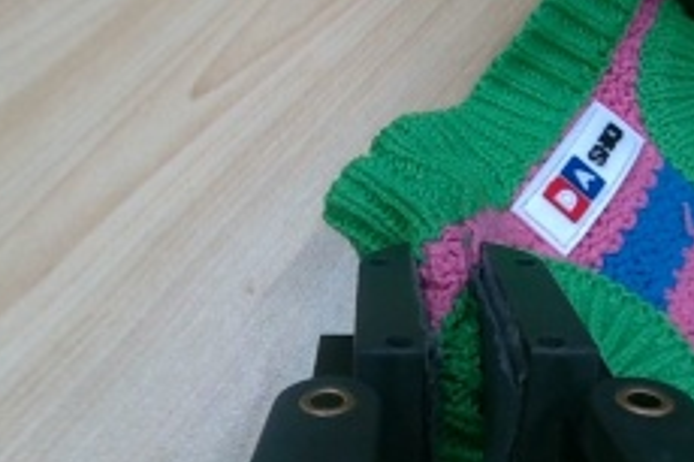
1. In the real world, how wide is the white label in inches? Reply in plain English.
Edge to edge, the white label spans 0.6 in.
